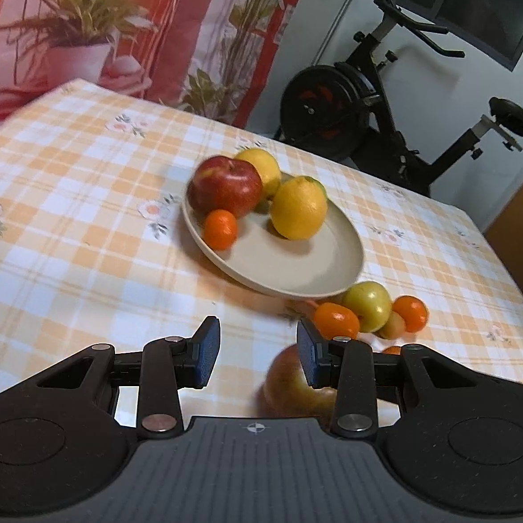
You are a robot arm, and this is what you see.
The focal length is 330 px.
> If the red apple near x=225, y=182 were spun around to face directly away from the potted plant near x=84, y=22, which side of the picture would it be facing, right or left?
Right
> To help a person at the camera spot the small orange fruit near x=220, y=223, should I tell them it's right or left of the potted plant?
Right
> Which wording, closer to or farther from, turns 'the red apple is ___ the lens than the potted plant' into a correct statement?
Closer to
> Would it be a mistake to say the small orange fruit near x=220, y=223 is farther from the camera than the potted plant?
Yes
